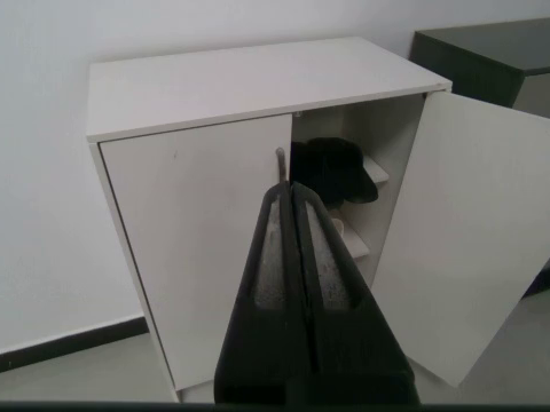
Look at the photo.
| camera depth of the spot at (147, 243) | 48.2 cm |
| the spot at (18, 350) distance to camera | 86.6 cm |
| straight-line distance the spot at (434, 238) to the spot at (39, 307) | 84.2 cm |
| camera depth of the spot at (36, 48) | 54.0 cm |
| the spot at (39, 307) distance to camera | 82.2 cm |
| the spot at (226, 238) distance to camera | 53.5 cm |
